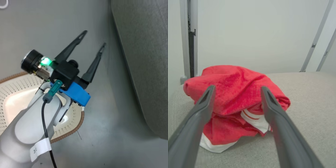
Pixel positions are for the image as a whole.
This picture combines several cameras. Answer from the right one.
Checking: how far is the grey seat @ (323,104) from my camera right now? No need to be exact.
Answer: 40 centimetres
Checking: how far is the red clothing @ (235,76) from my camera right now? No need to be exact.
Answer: 19 centimetres
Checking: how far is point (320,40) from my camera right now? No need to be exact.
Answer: 119 centimetres
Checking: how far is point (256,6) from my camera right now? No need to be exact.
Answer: 68 centimetres
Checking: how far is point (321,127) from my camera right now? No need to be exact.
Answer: 30 centimetres
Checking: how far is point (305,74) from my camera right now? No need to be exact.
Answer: 64 centimetres
